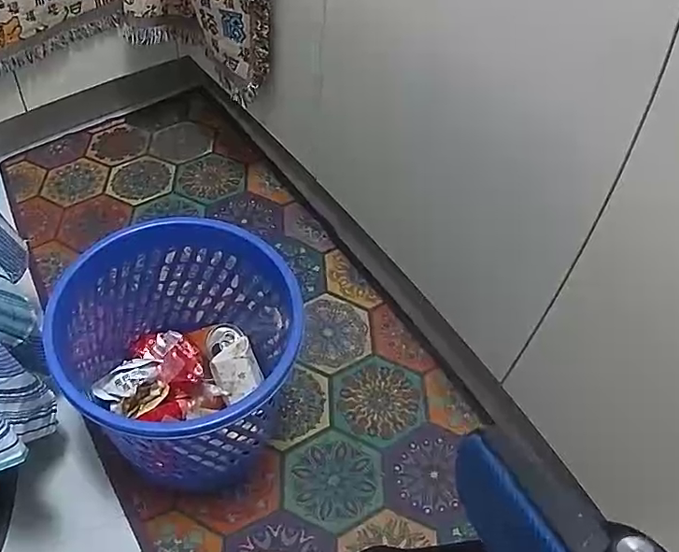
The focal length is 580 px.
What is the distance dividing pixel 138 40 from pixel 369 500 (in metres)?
0.81

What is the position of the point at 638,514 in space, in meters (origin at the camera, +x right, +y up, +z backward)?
(0.356, -0.267, -0.557)

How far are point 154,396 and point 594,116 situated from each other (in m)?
0.54

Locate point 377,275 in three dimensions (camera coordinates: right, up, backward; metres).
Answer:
(0.058, 0.001, -0.865)

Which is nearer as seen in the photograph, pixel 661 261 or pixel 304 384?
pixel 661 261

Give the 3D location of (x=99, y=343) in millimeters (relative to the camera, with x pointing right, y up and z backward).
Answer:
(-269, -78, -607)

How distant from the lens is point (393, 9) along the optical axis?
563mm

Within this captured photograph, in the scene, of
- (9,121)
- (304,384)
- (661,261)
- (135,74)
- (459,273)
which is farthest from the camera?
(135,74)

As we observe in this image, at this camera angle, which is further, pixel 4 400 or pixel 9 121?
pixel 9 121

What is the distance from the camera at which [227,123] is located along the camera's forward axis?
3.644 ft

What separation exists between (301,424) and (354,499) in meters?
0.12

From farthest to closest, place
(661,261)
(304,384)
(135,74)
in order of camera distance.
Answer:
1. (135,74)
2. (304,384)
3. (661,261)

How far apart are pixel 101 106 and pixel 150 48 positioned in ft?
0.52

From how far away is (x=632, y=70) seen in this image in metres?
0.39

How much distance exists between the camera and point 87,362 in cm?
58.7

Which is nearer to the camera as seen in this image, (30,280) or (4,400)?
(4,400)

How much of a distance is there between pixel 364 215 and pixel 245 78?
0.28m

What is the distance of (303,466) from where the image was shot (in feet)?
2.27

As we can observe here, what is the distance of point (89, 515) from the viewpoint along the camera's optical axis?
57.7 centimetres

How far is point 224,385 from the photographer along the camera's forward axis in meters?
0.64

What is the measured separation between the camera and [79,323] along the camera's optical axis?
556 mm

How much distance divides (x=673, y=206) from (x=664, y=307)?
93 millimetres

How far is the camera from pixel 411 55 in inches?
22.69
